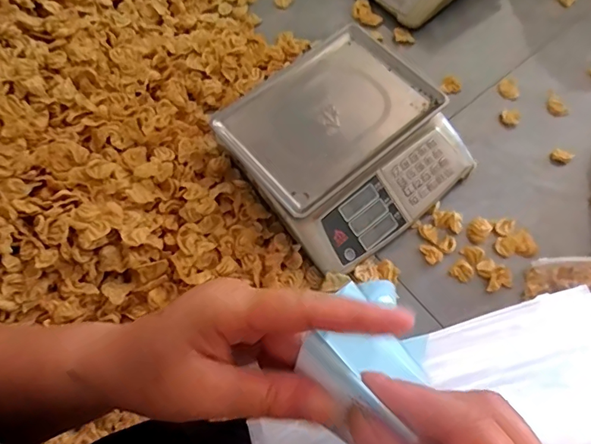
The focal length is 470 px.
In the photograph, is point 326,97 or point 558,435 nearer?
point 558,435

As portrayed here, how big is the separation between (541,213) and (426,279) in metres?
0.249

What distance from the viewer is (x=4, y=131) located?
2.444 ft

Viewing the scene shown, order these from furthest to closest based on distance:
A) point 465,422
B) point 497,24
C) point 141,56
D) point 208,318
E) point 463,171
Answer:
1. point 497,24
2. point 141,56
3. point 463,171
4. point 208,318
5. point 465,422

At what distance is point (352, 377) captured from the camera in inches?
7.88

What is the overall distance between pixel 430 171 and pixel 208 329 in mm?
669

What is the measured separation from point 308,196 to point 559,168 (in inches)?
19.16

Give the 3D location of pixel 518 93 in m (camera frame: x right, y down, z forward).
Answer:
(0.444, -0.256, 0.926)

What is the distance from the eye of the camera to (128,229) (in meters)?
0.732

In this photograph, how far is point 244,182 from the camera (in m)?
0.823

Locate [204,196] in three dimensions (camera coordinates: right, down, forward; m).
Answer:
(-0.157, -0.043, 0.801)

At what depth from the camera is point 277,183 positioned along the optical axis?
0.753 meters

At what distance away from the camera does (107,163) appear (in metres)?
0.782

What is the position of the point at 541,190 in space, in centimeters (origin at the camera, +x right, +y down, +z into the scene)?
(45.0, -5.7, 85.2)

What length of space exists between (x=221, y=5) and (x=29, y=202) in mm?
614

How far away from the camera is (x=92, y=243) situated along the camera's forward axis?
711 mm

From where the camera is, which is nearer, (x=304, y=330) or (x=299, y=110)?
(x=304, y=330)

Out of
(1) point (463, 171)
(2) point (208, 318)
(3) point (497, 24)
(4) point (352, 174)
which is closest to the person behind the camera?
(2) point (208, 318)

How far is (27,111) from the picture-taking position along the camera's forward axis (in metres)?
0.767

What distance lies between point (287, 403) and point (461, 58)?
3.159ft

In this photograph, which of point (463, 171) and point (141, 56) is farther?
point (141, 56)

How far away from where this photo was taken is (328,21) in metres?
1.065

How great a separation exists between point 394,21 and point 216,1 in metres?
0.397
